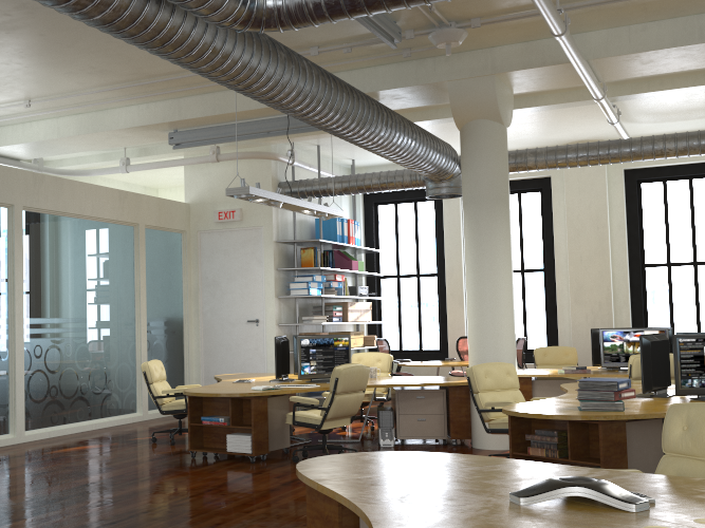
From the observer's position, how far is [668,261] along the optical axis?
1700 centimetres

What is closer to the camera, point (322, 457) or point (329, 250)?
point (322, 457)

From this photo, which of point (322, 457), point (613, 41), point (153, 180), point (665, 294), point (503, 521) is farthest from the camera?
point (665, 294)

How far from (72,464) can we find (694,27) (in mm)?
7727

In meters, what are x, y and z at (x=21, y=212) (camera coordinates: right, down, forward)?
(-4.22, -0.66, 11.52)

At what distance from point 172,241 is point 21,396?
15.0 feet

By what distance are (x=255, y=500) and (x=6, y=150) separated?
26.5ft

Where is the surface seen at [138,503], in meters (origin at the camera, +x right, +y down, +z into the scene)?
(-1.74, 1.97, 7.50)

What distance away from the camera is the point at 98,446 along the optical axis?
1103 centimetres

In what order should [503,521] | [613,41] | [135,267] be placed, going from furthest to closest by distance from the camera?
[135,267] → [613,41] → [503,521]

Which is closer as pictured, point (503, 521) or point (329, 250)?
point (503, 521)

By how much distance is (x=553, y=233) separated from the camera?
57.5ft

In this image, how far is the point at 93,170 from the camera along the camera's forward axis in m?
15.4

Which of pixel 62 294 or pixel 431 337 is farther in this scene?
pixel 431 337

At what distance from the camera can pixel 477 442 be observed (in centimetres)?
1096

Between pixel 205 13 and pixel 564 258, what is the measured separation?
12.5 meters

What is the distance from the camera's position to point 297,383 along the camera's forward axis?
11009 millimetres

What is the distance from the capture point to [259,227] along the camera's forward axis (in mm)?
15225

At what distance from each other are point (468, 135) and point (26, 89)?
17.6ft

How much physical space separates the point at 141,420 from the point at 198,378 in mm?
1726

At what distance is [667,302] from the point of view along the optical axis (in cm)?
2390

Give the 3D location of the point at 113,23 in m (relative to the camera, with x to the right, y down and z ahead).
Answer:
(-1.47, -1.49, 5.64)

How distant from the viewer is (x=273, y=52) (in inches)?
294
